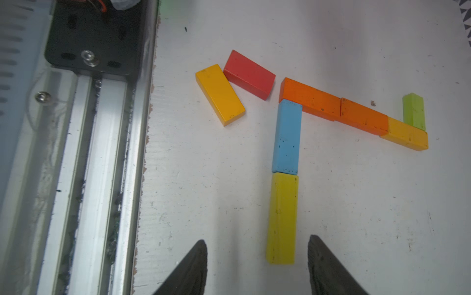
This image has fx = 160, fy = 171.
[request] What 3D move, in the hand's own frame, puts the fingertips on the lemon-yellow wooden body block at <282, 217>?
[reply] The gripper should go 0.036 m to the right, 0.052 m down and 0.072 m forward.
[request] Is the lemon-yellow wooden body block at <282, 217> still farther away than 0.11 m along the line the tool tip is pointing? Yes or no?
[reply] No.
